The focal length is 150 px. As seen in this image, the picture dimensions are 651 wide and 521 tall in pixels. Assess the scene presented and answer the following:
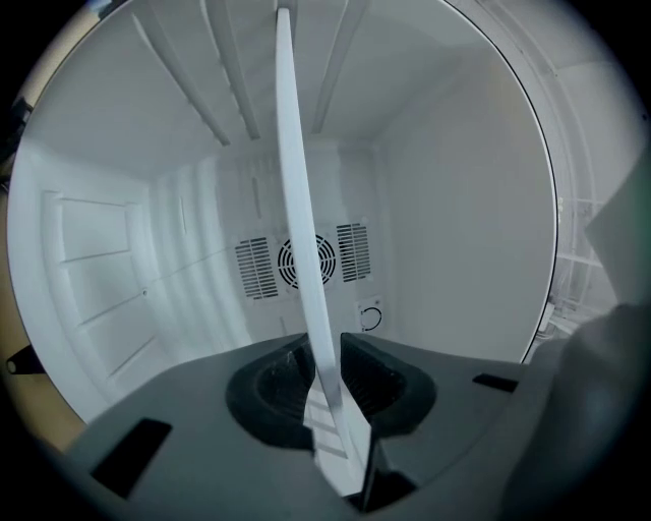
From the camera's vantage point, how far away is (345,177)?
0.212m

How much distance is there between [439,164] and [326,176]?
0.476 ft

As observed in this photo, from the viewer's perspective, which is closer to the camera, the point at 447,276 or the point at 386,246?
the point at 447,276

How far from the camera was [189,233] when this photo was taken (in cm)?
17.6

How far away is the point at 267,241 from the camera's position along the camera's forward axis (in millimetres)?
203

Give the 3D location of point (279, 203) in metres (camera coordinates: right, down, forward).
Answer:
(-0.066, -0.077, 0.197)

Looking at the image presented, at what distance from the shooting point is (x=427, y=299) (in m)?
0.172

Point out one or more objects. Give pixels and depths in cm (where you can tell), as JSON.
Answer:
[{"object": "round fan vent", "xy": [326, 261], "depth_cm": 22.0}, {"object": "shelf", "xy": [296, 203]}]

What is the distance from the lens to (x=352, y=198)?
221mm

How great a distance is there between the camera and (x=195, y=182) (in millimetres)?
163

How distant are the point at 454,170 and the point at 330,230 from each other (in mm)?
167

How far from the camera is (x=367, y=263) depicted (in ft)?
0.799

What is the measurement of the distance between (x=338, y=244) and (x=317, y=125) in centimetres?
16.5

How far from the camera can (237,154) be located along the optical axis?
16.7 centimetres

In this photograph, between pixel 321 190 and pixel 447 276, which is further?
pixel 321 190

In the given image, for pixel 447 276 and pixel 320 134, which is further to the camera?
pixel 320 134

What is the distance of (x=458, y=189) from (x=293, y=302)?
0.806 feet

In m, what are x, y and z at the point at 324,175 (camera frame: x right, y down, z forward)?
(-0.003, -0.121, 0.204)
